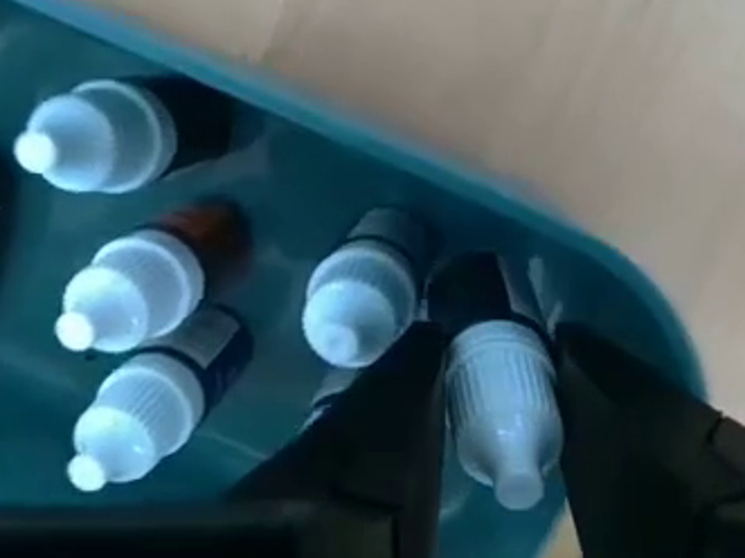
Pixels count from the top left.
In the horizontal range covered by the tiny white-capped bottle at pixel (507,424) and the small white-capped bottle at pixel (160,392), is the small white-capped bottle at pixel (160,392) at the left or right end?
left
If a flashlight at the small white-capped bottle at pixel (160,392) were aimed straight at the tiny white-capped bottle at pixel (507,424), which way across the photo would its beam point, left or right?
right
